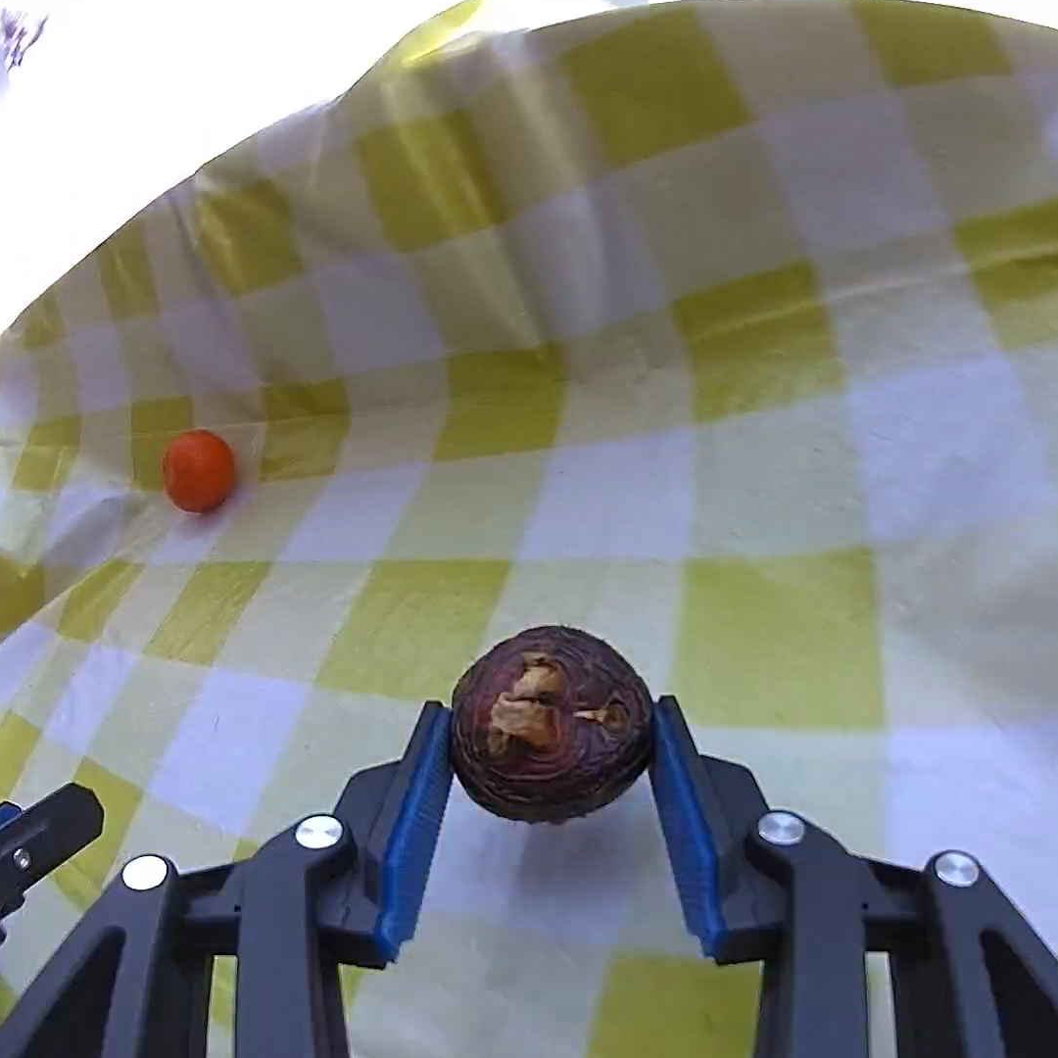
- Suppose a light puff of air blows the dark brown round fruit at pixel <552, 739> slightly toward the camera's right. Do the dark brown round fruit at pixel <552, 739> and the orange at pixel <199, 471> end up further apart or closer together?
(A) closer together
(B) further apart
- B
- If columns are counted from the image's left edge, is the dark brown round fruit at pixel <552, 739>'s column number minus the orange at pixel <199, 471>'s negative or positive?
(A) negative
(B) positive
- B
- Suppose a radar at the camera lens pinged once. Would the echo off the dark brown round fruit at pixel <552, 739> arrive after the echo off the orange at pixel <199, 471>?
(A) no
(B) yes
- A
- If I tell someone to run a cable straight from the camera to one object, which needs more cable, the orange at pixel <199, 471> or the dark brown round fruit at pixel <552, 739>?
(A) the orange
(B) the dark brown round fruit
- A
